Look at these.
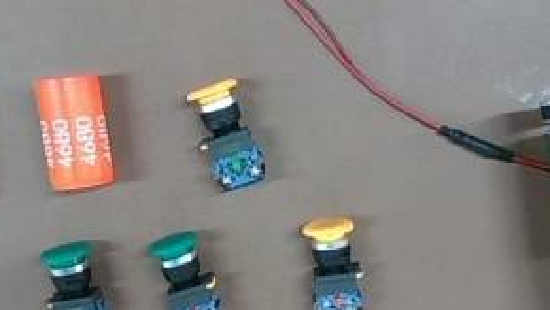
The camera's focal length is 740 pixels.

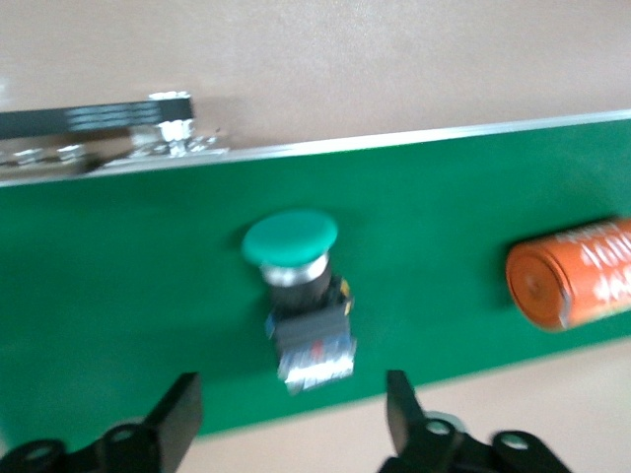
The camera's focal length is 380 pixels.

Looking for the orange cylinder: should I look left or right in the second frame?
right
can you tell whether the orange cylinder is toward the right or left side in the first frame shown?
left
